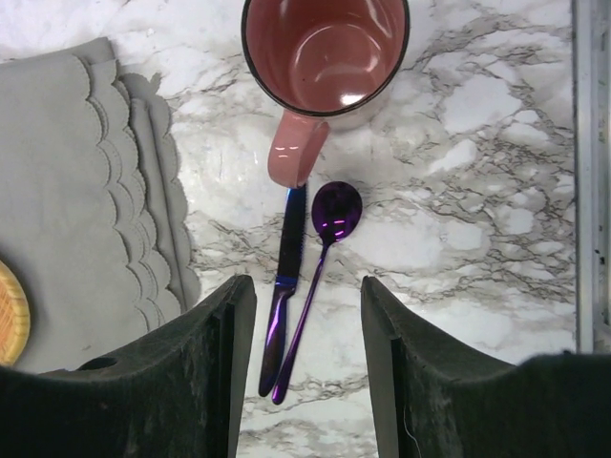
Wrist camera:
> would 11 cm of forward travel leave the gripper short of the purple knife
Yes.
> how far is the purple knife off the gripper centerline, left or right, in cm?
Left 1.8 cm.
